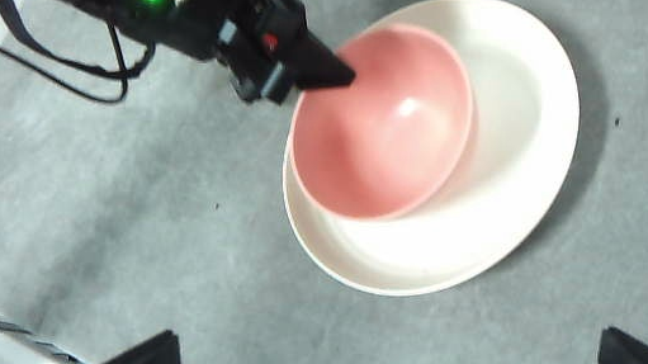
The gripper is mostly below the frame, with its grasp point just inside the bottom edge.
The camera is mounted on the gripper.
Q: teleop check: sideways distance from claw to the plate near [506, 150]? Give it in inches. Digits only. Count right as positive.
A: 2.8
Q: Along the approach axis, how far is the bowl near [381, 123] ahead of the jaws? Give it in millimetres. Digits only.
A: 282
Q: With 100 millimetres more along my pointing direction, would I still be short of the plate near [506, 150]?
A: yep
